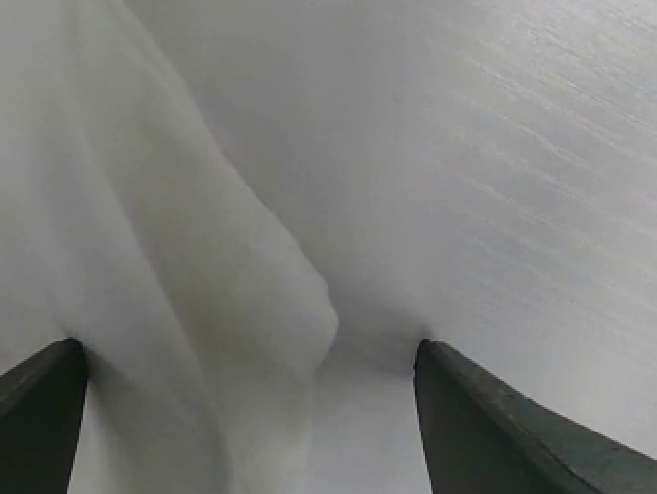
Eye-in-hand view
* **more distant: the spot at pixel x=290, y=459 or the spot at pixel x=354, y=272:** the spot at pixel x=290, y=459
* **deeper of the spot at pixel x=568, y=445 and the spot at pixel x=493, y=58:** the spot at pixel x=493, y=58
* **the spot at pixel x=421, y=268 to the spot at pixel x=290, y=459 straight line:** 5.1 centimeters
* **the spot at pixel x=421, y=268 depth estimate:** 13.7 centimeters
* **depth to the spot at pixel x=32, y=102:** 11.8 centimeters
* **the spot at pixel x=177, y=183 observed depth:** 12.7 centimeters
